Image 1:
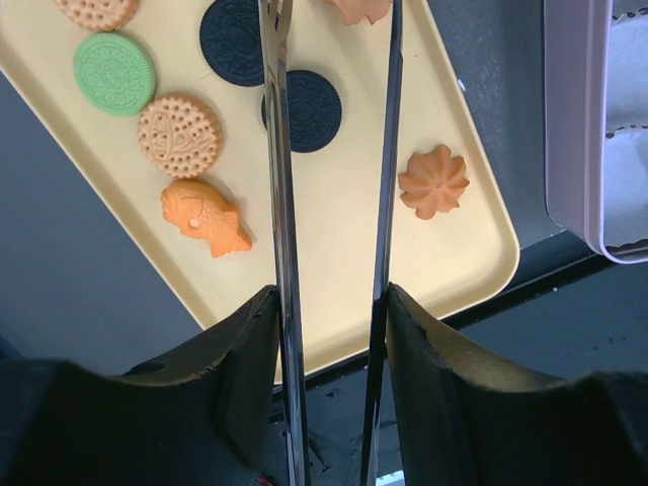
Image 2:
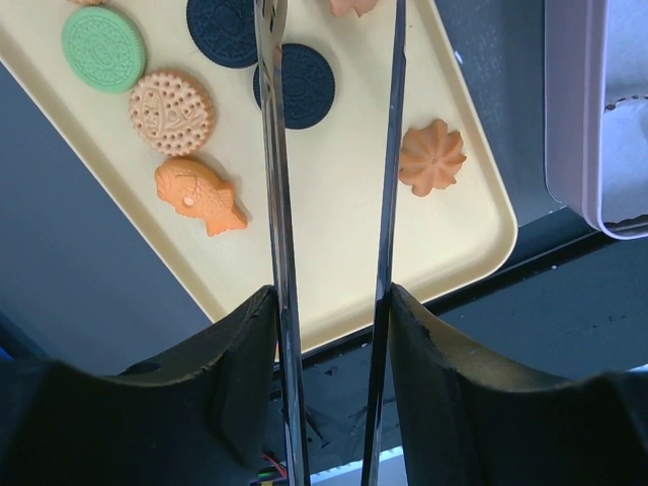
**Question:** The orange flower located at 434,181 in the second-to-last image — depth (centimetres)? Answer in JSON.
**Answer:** {"value_cm": 23.9}

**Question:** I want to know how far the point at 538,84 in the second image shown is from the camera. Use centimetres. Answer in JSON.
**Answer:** {"value_cm": 22.7}

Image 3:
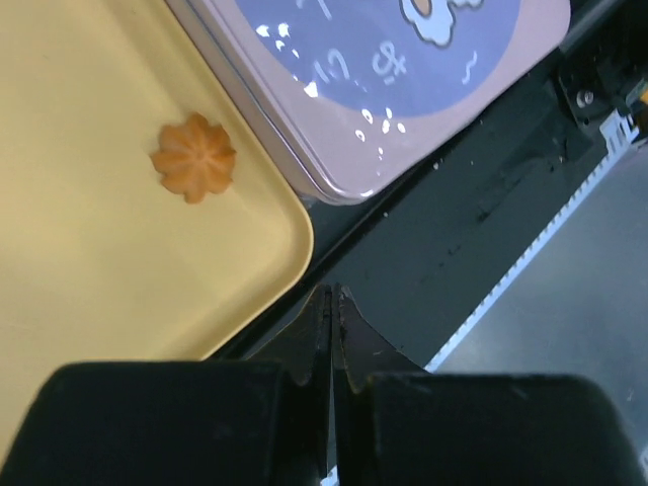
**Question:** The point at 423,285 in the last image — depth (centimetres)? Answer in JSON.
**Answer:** {"value_cm": 28.9}

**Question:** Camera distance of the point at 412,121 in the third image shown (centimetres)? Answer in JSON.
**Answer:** {"value_cm": 18.9}

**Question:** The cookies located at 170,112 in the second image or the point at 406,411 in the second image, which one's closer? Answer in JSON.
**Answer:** {"value": "point at 406,411 in the second image"}

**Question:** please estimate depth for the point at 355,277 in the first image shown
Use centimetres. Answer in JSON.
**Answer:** {"value_cm": 27.8}

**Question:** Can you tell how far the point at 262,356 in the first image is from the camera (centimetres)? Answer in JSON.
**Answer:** {"value_cm": 11.2}

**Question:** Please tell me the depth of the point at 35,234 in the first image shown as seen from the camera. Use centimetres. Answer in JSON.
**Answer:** {"value_cm": 27.2}

